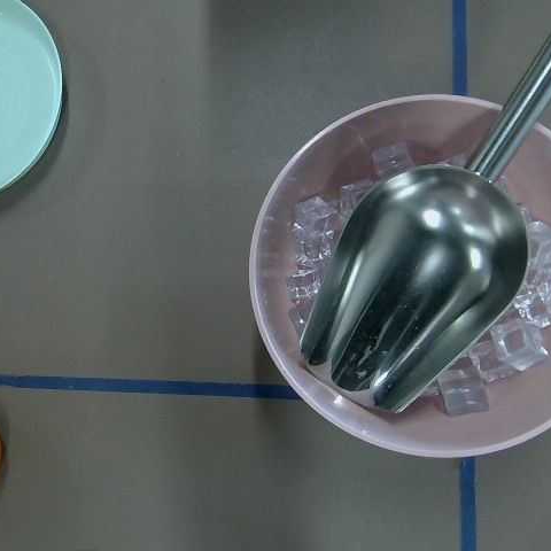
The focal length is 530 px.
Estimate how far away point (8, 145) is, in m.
0.440
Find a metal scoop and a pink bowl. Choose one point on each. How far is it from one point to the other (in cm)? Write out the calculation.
Metal scoop: pixel (428, 264), depth ≈ 30.1 cm
Pink bowl: pixel (444, 125), depth ≈ 32.8 cm
Gap in the image plane ≈ 8.9 cm
Depth gap = 32.8 − 30.1 = 2.7 cm
Straight-line distance = √(gap in the image plane² + depth gap²) = √(8.9² + 2.7²) = 9.3 cm
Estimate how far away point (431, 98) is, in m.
0.314
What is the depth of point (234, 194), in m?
0.412
